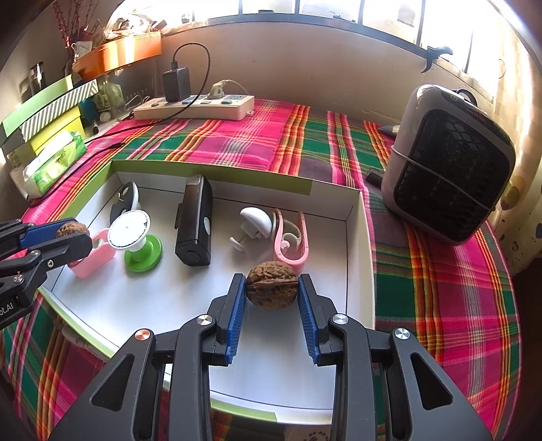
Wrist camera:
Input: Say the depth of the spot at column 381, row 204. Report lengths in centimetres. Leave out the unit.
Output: 18.8
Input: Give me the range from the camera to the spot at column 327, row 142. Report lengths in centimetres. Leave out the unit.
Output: 26.7
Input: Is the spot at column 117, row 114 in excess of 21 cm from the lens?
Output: Yes
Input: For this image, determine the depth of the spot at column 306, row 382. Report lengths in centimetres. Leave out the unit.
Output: 9.2
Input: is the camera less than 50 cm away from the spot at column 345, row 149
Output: Yes
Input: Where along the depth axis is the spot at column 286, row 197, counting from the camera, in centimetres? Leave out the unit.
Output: 16.0
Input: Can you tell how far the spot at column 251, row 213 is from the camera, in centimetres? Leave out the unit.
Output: 13.5
